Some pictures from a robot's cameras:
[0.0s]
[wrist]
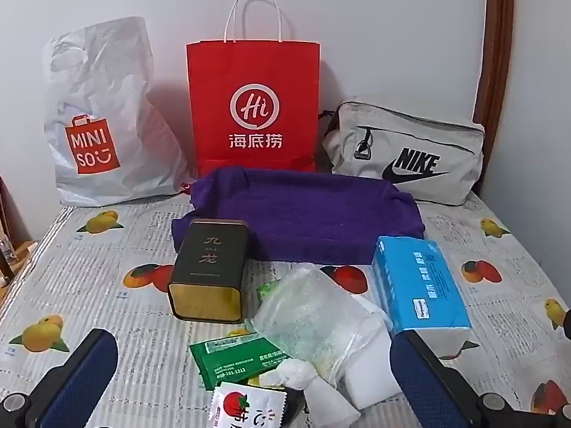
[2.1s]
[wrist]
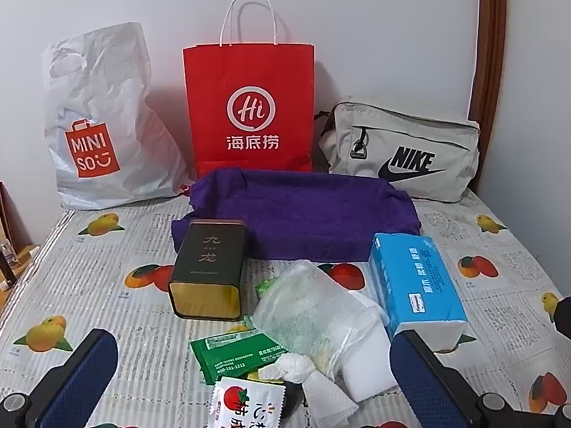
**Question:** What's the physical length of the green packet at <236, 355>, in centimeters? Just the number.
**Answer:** 8.2

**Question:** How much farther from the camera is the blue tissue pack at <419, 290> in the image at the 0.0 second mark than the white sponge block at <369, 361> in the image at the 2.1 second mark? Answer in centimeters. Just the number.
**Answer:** 5.6

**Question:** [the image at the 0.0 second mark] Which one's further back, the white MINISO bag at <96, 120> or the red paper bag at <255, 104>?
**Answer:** red paper bag

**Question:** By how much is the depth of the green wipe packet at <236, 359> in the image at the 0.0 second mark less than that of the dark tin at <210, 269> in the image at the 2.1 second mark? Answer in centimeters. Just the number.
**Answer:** 6.4

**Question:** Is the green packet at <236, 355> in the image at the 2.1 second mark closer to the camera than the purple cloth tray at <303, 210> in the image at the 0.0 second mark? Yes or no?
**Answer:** yes

